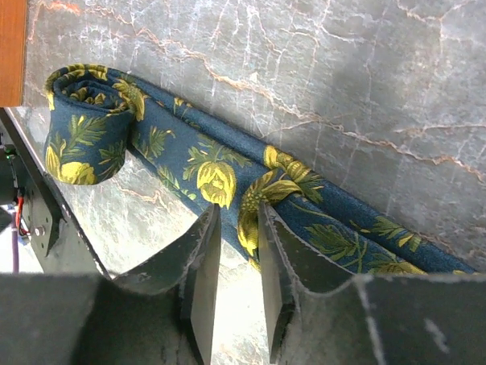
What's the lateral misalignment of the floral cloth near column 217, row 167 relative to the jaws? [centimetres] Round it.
1 cm to the left to line up with the floral cloth near column 217, row 167.
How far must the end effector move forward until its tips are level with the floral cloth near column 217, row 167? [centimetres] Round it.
2 cm ahead.
